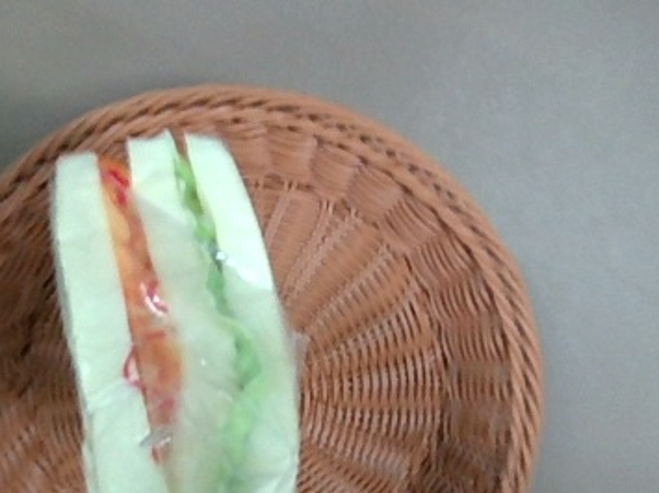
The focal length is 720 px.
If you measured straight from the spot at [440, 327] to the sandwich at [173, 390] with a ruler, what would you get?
26.5 cm
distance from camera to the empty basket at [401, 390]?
37.1 cm
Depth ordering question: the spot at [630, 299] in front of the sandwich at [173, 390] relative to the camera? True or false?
False
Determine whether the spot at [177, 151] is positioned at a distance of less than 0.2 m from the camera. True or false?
True
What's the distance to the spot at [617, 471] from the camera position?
39.8 cm
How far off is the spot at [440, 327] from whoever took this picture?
37.0 cm
